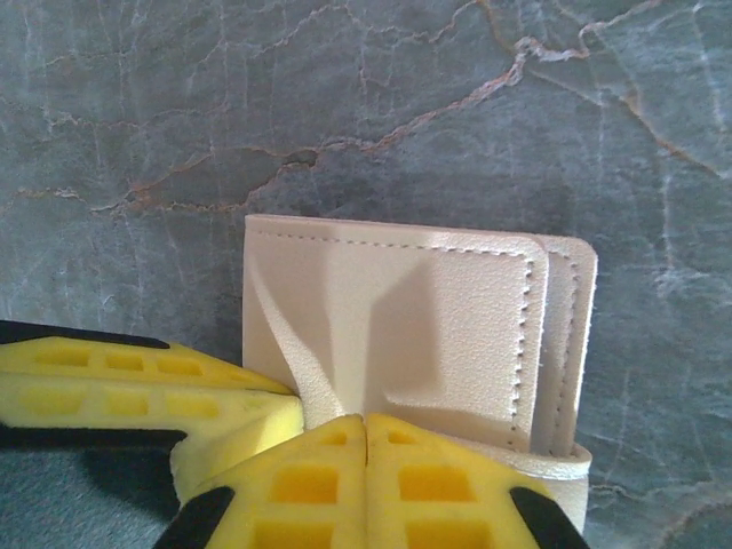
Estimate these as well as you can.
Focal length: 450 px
The range from the camera to the surface at (345, 241) is ninety-four millimetres.
Depth comparison of the surface at (434, 384) and the surface at (74, 494): the farther is the surface at (434, 384).
Of the pair the surface at (221, 503) and the surface at (165, 21), the one farther out is the surface at (165, 21).
The estimated depth of the surface at (251, 352) from the camera is one hundred thirteen millimetres.
Along the camera's viewing axis, the surface at (682, 90) is eighty-one millimetres out.
